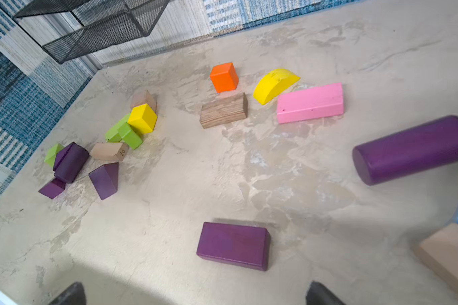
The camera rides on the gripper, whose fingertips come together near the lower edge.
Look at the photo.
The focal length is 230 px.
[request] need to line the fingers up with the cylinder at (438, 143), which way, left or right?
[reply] Right
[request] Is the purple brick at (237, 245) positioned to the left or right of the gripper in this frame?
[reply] Right
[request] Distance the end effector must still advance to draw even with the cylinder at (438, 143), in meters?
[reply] 0.079 m
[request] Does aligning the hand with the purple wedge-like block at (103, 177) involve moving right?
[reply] Nope
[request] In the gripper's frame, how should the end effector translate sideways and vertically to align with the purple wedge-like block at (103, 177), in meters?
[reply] Left by 0.135 m; down by 0.063 m
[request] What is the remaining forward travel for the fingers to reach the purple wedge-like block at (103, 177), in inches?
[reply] 8.6 in
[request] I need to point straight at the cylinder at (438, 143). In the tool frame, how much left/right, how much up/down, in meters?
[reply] Right by 0.158 m; up by 0.036 m
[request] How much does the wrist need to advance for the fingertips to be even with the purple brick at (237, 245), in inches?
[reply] 3.1 in
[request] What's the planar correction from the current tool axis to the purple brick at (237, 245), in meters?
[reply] Right by 0.033 m; down by 0.047 m
